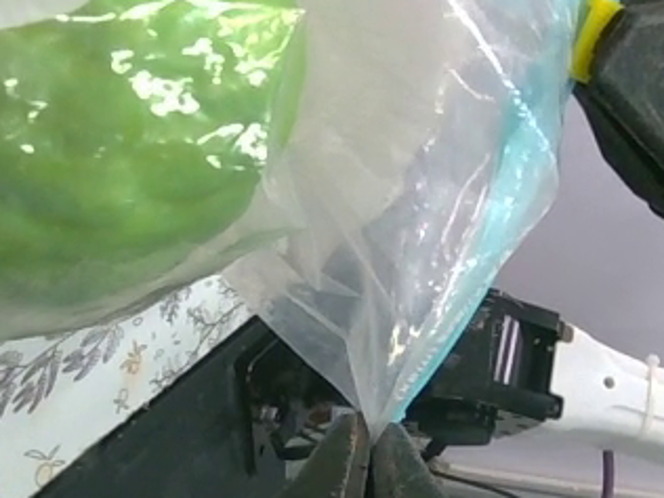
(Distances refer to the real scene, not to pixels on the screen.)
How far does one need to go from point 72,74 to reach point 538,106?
76 mm

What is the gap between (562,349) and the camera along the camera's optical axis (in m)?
0.467

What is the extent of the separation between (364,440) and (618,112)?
78mm

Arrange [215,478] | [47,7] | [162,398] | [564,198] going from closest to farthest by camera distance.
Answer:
[47,7]
[162,398]
[215,478]
[564,198]

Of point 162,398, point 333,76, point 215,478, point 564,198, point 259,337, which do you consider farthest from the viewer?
point 564,198

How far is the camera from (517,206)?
140 mm

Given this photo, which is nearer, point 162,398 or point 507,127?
point 507,127

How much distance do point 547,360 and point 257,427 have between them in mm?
168

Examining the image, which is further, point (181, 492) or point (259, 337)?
point (259, 337)

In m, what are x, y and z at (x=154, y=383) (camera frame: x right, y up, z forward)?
(-0.076, -0.058, 0.355)

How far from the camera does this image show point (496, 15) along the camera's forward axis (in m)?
0.128

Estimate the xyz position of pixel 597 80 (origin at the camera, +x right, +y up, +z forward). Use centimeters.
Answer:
(4.7, 3.0, 14.7)

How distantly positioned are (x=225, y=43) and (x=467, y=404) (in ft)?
1.221

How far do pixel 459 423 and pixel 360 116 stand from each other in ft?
1.166

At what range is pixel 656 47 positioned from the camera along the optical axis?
0.484ft

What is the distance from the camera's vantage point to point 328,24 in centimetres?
11.6

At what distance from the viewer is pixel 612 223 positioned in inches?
28.83

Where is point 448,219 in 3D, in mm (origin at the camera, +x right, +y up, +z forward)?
(19, 5, 131)

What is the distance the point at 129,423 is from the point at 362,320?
0.775 feet

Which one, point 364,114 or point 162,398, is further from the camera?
point 162,398

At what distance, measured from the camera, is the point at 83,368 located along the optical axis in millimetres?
307

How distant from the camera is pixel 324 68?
0.118m

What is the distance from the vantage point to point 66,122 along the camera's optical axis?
9.2cm
